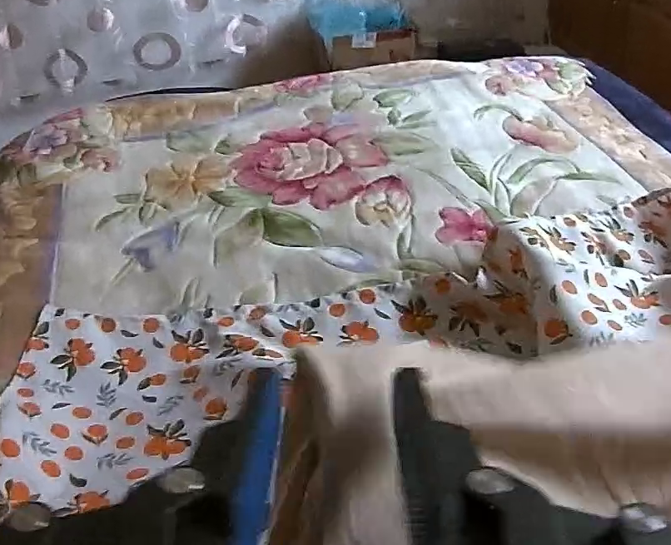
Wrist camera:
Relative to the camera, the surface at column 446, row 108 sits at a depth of 95 cm.
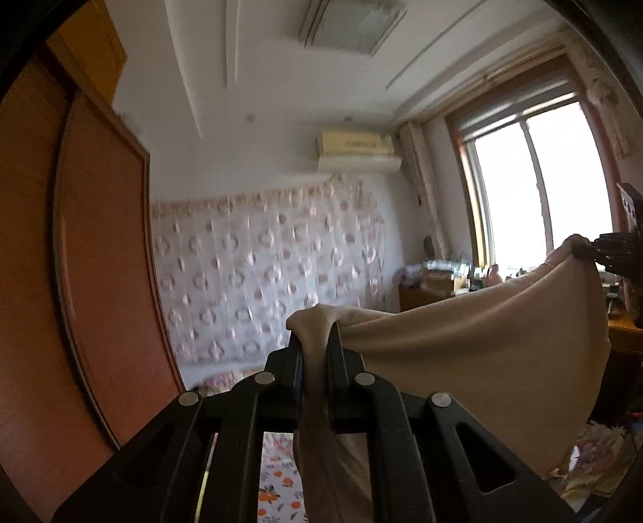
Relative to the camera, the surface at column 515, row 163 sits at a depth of 137 cm.
